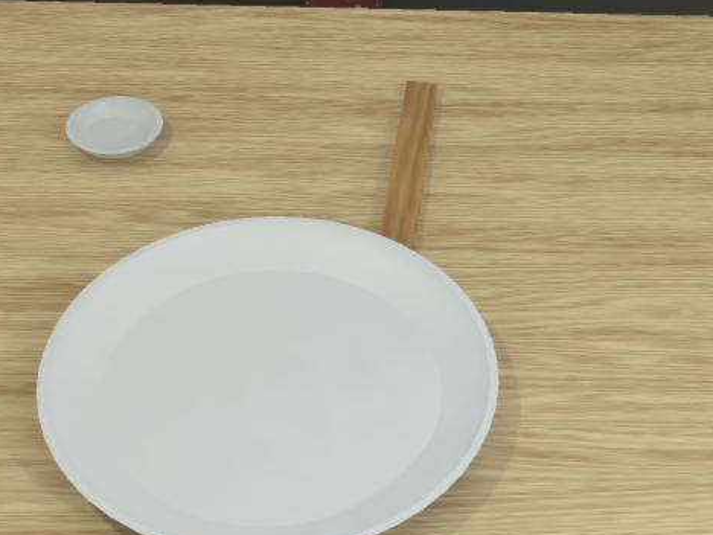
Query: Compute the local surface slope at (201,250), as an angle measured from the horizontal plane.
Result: 33°
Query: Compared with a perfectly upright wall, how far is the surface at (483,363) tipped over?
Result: 50°
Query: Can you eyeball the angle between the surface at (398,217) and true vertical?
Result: 90°
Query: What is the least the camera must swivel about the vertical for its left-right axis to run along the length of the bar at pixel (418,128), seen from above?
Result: 82°
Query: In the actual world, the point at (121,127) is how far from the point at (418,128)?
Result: 20.6 cm
